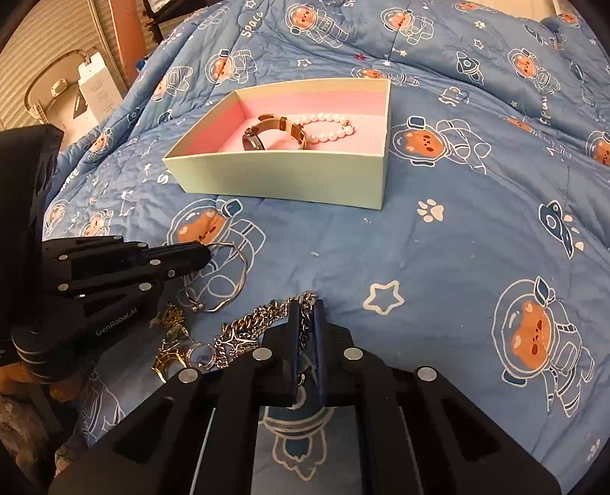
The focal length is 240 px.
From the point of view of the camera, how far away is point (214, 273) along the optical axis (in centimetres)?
15.8

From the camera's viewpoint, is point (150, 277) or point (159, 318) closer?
point (150, 277)

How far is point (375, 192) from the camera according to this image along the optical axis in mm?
153

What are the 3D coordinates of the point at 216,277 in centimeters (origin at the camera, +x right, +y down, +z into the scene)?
(-6.0, 2.1, 15.5)

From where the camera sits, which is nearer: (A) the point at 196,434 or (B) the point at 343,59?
(A) the point at 196,434

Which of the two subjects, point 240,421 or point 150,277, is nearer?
point 240,421

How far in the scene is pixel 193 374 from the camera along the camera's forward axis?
6.1cm

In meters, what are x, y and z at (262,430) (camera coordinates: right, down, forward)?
(-0.021, 0.090, 0.092)

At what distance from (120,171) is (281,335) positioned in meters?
0.418

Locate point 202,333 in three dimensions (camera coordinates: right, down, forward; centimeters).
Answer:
(-6.3, 5.3, 13.1)

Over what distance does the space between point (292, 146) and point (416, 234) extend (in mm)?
154

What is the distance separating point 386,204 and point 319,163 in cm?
5.7

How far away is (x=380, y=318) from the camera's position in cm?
12.0

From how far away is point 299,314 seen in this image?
0.337 ft

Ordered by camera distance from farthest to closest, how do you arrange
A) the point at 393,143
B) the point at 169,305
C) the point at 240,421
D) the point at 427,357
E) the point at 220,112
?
the point at 220,112, the point at 393,143, the point at 169,305, the point at 427,357, the point at 240,421

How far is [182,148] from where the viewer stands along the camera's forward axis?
211 millimetres

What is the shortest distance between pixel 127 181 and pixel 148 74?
0.318 meters

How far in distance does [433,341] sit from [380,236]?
0.243 ft

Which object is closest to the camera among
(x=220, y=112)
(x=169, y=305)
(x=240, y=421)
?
(x=240, y=421)

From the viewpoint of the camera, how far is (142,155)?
32.0 centimetres

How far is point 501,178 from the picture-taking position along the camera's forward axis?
0.155m

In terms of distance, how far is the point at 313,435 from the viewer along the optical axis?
88 mm

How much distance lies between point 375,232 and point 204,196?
0.528ft
